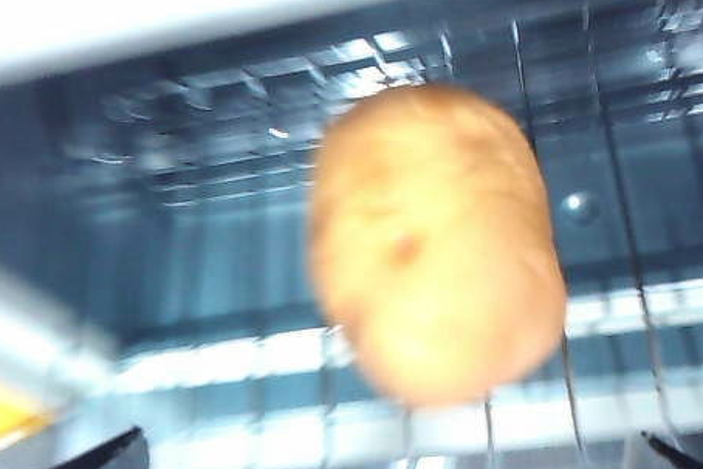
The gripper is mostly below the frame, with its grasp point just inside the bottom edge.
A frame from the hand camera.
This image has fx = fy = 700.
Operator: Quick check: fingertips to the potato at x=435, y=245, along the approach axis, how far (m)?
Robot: About 0.041m.
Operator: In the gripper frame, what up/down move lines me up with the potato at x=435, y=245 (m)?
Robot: 0.028m up.
